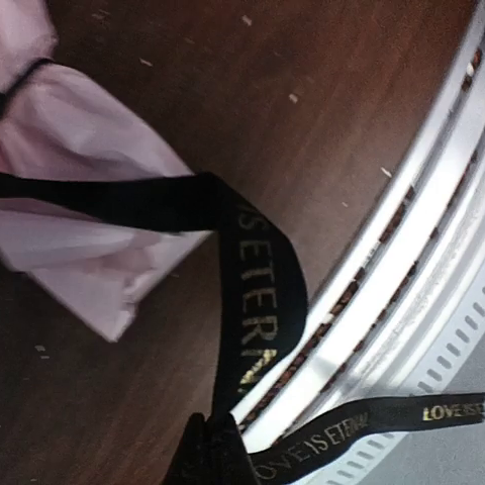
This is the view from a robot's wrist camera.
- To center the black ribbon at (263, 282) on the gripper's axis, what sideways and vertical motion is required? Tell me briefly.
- That's 1.6 cm to the right and 3.6 cm up.
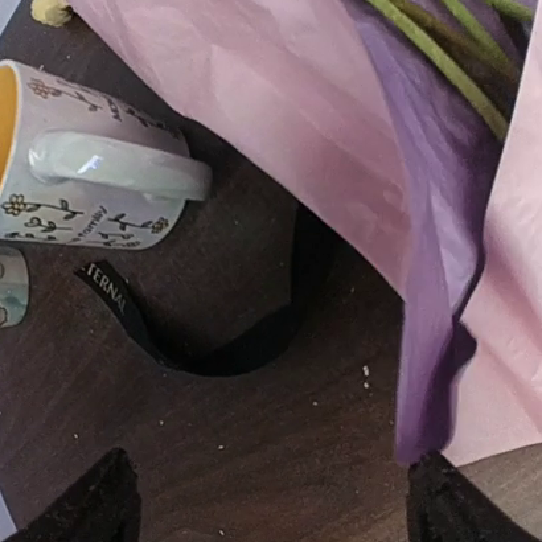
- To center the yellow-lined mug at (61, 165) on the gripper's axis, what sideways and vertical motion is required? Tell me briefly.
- That's 8.3 cm to the left and 4.9 cm up.
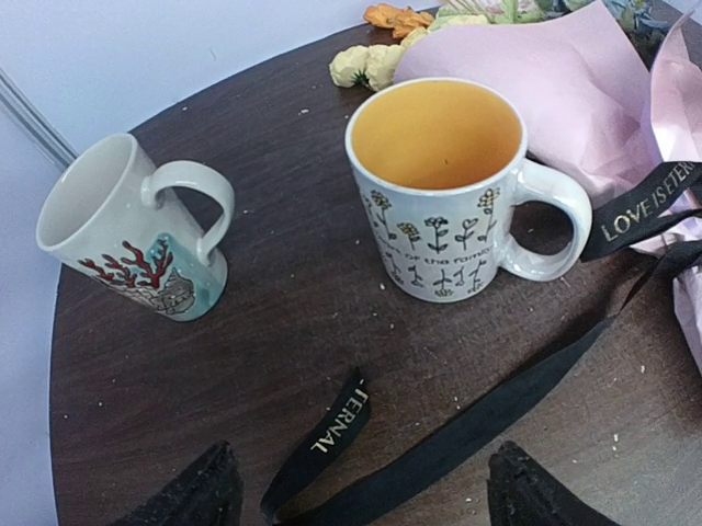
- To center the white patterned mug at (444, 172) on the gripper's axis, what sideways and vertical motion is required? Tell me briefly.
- That's 5.1 cm to the right and 5.3 cm up.
